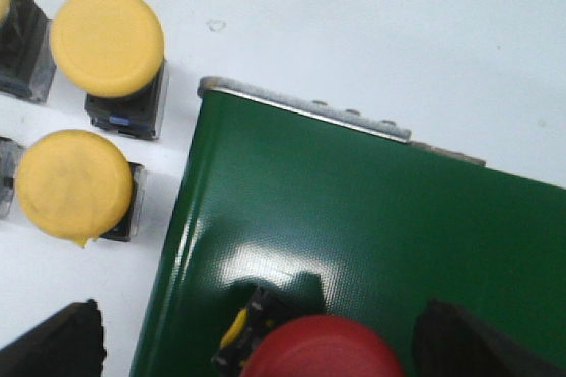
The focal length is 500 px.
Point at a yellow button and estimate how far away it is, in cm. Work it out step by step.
Location: (105, 41)
Edges: (52, 48), (163, 48)
Size in the image = 163 - 52 = 111 px
True size: about 3.7 cm
Distance = focal length * true size / size in the image = 500 * 3.7 / 111 = 16.7 cm
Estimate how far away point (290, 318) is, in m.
0.171
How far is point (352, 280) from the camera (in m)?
0.189
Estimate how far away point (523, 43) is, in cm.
27.5
